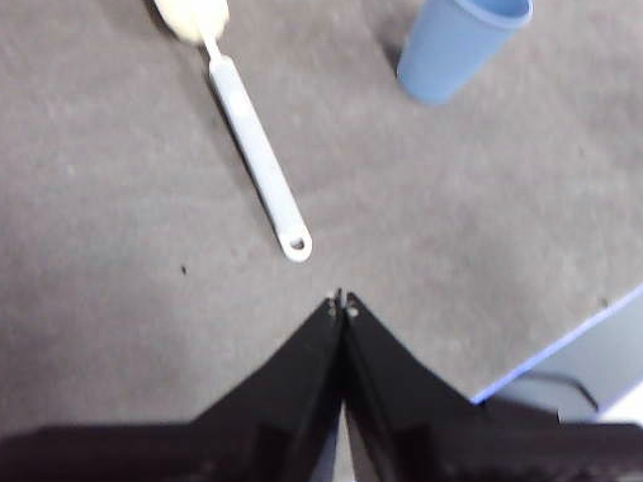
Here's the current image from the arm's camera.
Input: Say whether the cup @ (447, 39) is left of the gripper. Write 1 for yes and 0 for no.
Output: 0
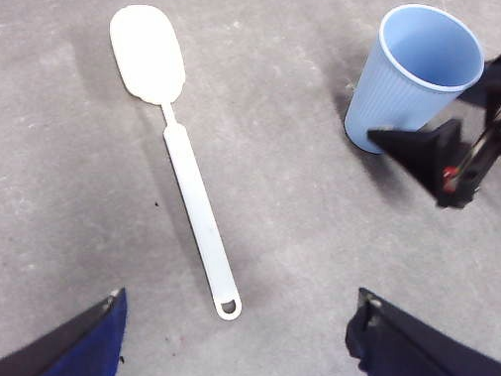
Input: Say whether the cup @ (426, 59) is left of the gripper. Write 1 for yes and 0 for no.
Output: 0
